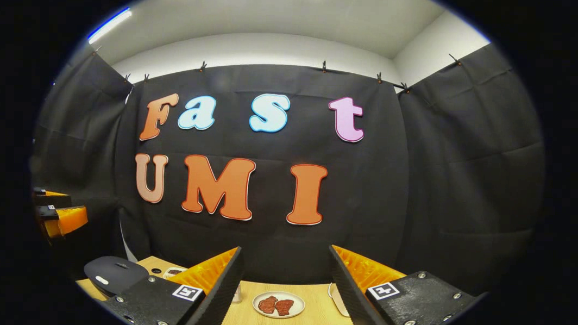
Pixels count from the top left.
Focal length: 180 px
- viewer distance to the spot at pixel (x=404, y=74): 167 centimetres.
- viewer distance to the spot at pixel (x=201, y=208): 71 centimetres.
- viewer distance to the spot at pixel (x=212, y=245): 68 centimetres.
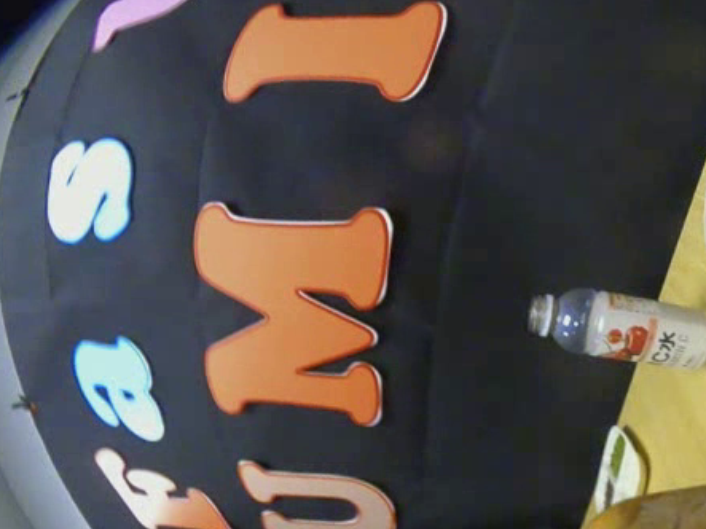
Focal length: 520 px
- viewer distance to the spot at pixel (x=686, y=23): 48 centimetres.
- viewer distance to the spot at pixel (x=429, y=217): 65 centimetres.
- viewer distance to the spot at pixel (x=203, y=445): 89 centimetres.
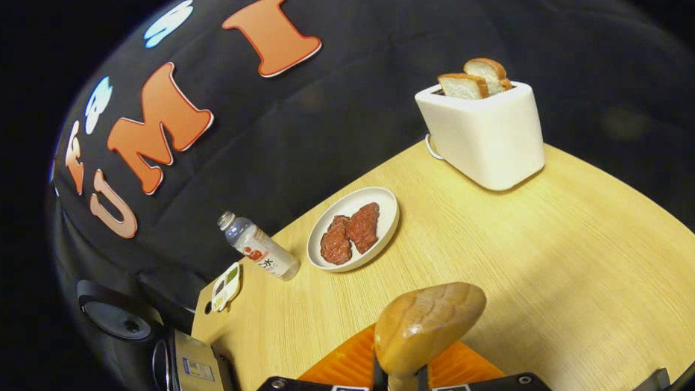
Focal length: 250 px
- viewer distance to the spot at pixel (x=204, y=248): 69 centimetres.
- viewer distance to the spot at pixel (x=446, y=187): 38 centimetres.
- viewer distance to the spot at pixel (x=288, y=301): 40 centimetres.
